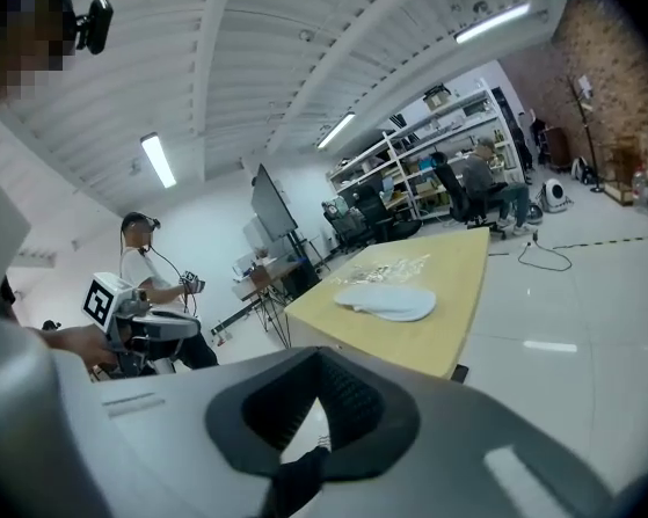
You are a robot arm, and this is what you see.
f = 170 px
Prompt: Pixel column 169, row 238 is less than 4.6 feet from camera, true?
Response: Nope

Prompt: Pixel column 409, row 347 is less than 0.5 feet from camera, true?
Response: Nope

Prompt: Distance of pixel column 339, row 188 from the lens (feet)?
Response: 14.2

